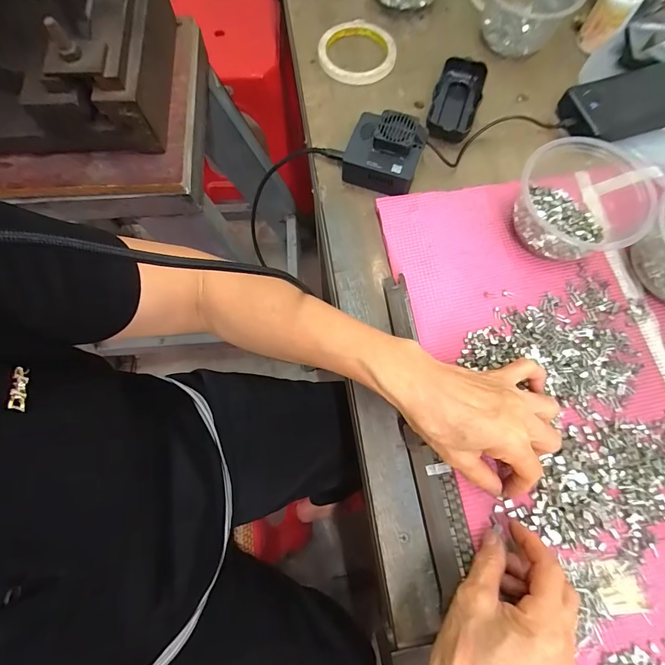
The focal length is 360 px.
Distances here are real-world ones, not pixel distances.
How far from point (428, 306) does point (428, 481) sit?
160mm

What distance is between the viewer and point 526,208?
35.8 centimetres

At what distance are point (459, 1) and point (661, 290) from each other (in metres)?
0.434

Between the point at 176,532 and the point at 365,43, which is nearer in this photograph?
the point at 176,532

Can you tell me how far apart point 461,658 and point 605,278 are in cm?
35.0

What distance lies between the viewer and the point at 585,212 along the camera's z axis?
373mm

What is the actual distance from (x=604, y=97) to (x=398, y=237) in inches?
10.97

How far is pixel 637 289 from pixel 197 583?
1.741 ft

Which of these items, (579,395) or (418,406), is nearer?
(418,406)

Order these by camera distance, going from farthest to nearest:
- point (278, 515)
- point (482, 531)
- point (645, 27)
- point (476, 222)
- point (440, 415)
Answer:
point (278, 515)
point (645, 27)
point (476, 222)
point (482, 531)
point (440, 415)

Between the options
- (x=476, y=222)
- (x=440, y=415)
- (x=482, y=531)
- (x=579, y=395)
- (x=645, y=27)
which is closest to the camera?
(x=440, y=415)

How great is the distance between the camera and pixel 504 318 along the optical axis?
34.9 centimetres

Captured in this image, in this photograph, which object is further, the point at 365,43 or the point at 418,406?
the point at 365,43

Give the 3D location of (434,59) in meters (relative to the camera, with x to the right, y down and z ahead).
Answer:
(0.129, -0.347, 0.458)

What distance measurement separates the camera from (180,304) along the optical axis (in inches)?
11.11

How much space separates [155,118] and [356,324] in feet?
1.132

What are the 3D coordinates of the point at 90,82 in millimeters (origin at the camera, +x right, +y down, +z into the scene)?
(-256, -264, 381)

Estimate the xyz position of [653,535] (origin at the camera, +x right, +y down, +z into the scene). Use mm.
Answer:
(260, 165, 293)

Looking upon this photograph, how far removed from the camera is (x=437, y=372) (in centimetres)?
27.2

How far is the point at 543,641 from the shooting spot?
8.34 inches

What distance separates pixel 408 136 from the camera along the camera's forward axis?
14.66 inches

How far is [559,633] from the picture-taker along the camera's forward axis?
0.214 meters

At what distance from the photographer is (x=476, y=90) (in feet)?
1.389
